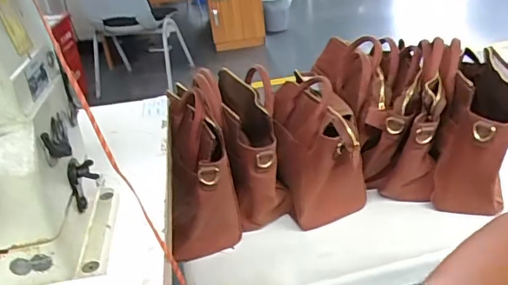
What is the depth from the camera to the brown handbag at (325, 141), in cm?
84.6
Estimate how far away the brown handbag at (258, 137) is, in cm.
84.4
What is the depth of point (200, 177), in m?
0.746
